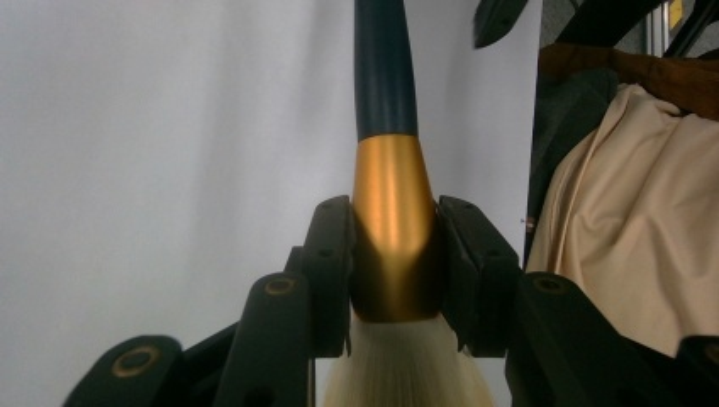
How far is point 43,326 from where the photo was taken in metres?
0.153

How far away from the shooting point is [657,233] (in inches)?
9.51

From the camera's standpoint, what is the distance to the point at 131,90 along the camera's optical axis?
0.178 meters

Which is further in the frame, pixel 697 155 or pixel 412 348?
pixel 697 155

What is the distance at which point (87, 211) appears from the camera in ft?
0.539

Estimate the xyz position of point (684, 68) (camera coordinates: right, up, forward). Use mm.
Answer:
(271, 113, 306)

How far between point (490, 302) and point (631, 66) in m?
0.404

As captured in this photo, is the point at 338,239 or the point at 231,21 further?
the point at 231,21

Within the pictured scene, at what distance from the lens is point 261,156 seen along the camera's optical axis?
7.26 inches

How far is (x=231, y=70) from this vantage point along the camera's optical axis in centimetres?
18.9

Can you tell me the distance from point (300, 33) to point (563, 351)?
198 mm

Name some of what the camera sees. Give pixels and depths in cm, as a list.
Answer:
- gold ferrule [394,211]: 8.1 cm

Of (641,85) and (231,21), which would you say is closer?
(231,21)

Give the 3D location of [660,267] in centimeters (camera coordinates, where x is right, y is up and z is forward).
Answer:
(19.7, -4.2, 24.0)

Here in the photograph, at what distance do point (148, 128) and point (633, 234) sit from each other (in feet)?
0.989

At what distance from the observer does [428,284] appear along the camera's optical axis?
82 millimetres

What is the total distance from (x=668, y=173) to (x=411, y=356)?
0.284 meters

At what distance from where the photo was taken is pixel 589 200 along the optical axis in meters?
0.270
